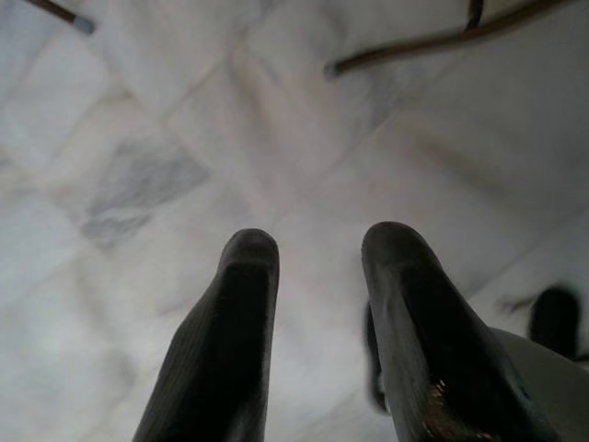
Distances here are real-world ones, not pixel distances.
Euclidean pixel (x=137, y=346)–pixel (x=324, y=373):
33.8 centimetres
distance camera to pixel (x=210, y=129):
66.5 centimetres
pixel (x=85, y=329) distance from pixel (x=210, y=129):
43.6 centimetres
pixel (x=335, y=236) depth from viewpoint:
64.5 centimetres
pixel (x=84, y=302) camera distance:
69.0 centimetres
